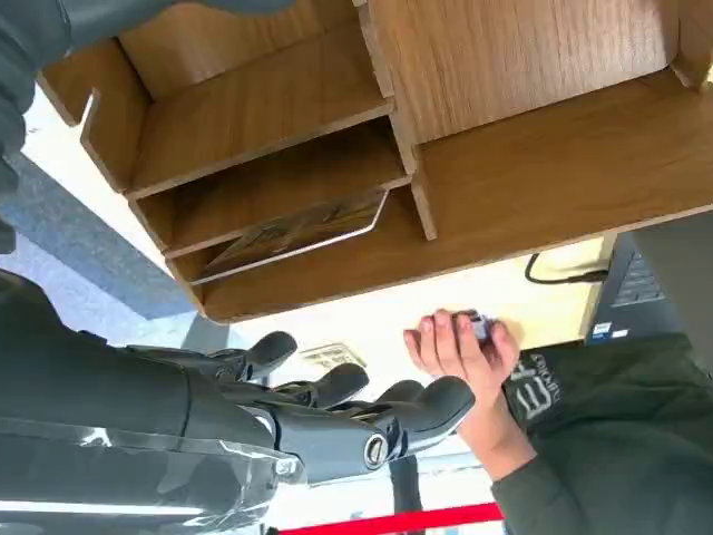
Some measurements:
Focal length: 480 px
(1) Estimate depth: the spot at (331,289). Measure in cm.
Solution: Looks like 18.2 cm.
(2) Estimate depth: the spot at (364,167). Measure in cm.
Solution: Looks like 16.9 cm.
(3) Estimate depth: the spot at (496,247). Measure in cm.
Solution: Looks like 16.6 cm.
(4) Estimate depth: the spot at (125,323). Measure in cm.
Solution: Looks like 207.7 cm.
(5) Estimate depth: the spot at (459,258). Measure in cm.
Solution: Looks like 16.9 cm.
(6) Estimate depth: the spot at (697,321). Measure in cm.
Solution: Looks like 30.6 cm.
